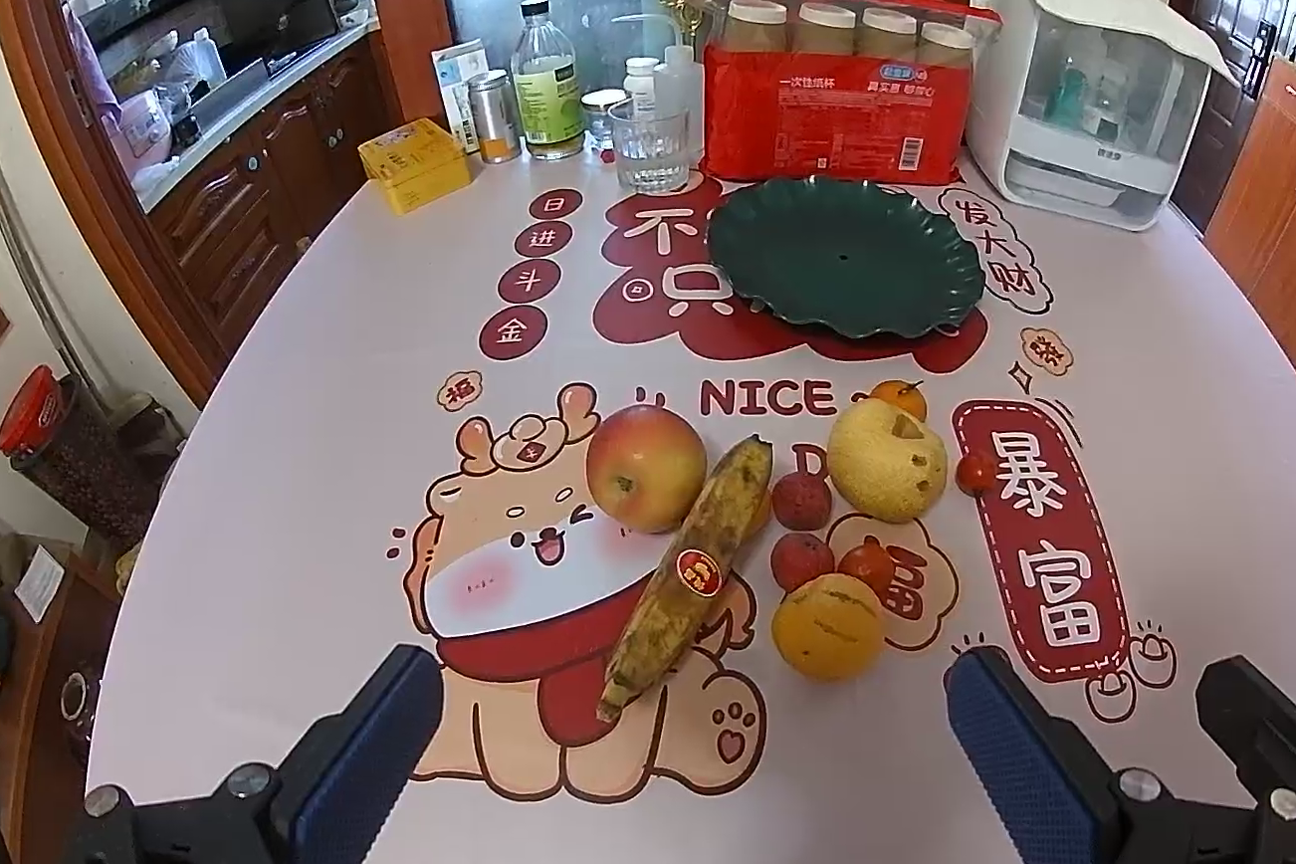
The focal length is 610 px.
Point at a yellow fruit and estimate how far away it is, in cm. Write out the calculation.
Position in the image: (882, 458)
Edges: (832, 427), (938, 497)
Size in the image = √((938 - 832)² + (497 - 427)²) = 127 px
Actual size ≈ 7.1 cm
Distance = focal length · actual size / size in the image = 610 · 7.1 / 127 = 34.1 cm
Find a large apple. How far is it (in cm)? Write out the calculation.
Position in the image: (644, 454)
Edges: (614, 517), (674, 413)
Size in the image = √((674 - 614)² + (517 - 413)²) = 120 px
Actual size ≈ 6.5 cm
Distance = focal length · actual size / size in the image = 610 · 6.5 / 120 = 33.0 cm
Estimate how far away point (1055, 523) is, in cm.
34.9
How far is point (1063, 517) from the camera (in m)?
0.351
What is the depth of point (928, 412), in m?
0.403
